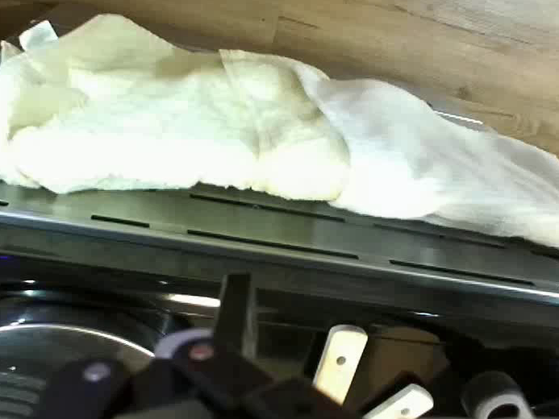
Prompt: Camera distance of the towel at (175,123), in inches? Format: JSON
Response: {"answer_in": 16.6}

Prompt: Could you tell me how far apart the towel at (175,123) and pixel (43,5) really are, in inches? Format: JSON
Response: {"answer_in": 33.2}

Prompt: Tell me the distance between pixel (288,285) and pixel (426,116). (in inches) Format: JSON
Response: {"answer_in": 9.6}

Prompt: From where the camera is, is pixel (426,116) the more distant one compared to pixel (43,5)? Format: JSON
Response: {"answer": false}

